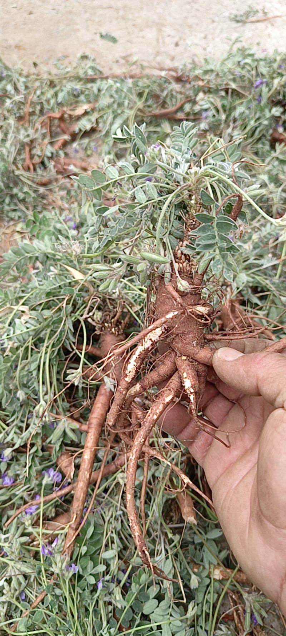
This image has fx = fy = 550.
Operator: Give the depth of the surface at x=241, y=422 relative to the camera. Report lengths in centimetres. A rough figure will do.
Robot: approximately 27 cm
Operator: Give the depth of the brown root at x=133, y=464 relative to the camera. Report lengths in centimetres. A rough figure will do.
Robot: approximately 25 cm
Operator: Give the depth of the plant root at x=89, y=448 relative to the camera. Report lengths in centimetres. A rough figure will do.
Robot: approximately 30 cm
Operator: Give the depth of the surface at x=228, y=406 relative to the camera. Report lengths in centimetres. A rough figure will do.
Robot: approximately 28 cm
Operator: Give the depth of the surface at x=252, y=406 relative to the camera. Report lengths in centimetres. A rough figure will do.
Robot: approximately 27 cm
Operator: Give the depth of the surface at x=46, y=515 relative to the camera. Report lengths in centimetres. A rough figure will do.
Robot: approximately 32 cm
